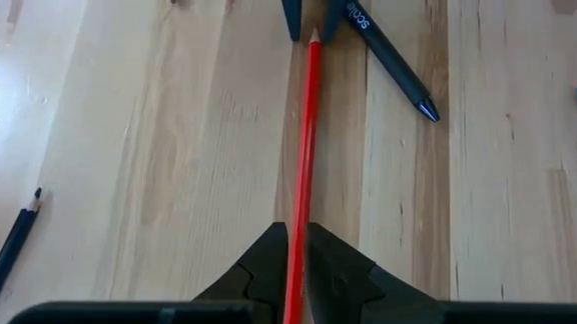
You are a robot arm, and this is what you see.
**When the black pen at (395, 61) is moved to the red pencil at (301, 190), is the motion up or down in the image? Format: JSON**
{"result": "down"}

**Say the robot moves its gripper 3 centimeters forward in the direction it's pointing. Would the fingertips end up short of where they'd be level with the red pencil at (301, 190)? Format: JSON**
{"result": true}

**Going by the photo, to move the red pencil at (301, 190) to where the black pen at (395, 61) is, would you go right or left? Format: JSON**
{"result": "right"}

